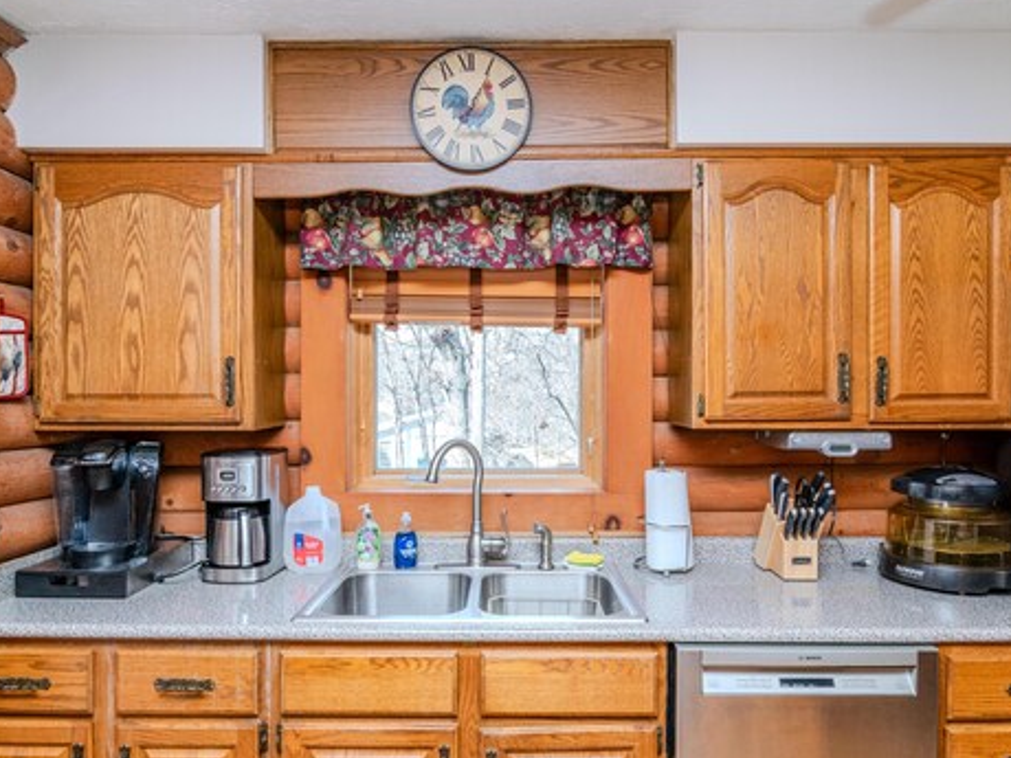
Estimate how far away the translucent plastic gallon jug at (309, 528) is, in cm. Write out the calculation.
Edge pixels: (314, 484), (314, 572)
Real span ≈ 25.3 cm
Span in pixels = 572 − 484 = 88 px
Focal length ≈ 830 px
Depth = focal length × real span ÷ span in pixels = 830 × 25.3 ÷ 88 = 238.6 cm
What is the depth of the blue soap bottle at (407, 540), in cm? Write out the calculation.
Edge pixels: (406, 511), (405, 569)
Real span ≈ 16.8 cm
Span in pixels = √((406 − 405)² + (569 − 511)²) = 58 px
Depth = focal length × real span ÷ span in pixels = 830 × 16.8 ÷ 58 = 240.4 cm
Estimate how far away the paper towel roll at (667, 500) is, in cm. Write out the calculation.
Edge pixels: (667, 467), (667, 526)
Real span ≈ 16.7 cm
Span in pixels = 526 − 467 = 59 px
Depth = focal length × real span ÷ span in pixels = 830 × 16.7 ÷ 59 = 234.9 cm
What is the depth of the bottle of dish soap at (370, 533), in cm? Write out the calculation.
Edge pixels: (368, 503), (368, 570)
Real span ≈ 19.3 cm
Span in pixels = 570 − 503 = 67 px
Depth = focal length × real span ÷ span in pixels = 830 × 19.3 ÷ 67 = 239.1 cm
